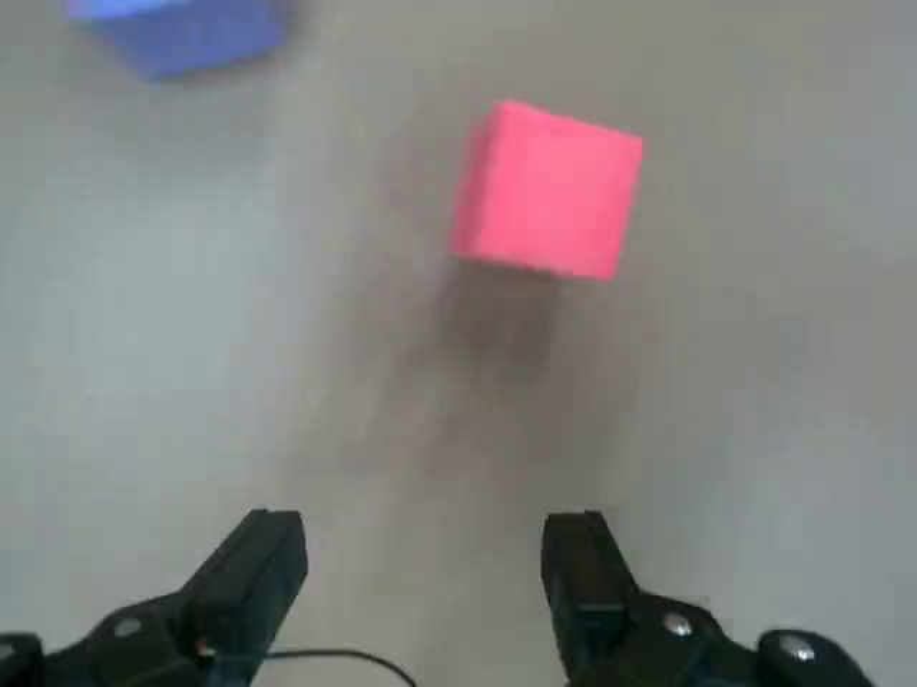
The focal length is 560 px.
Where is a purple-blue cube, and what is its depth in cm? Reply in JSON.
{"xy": [179, 32], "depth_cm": 20.5}
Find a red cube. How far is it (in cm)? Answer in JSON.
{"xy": [548, 188], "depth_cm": 22.7}
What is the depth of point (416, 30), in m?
0.260
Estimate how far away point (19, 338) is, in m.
0.239
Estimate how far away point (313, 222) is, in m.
0.261
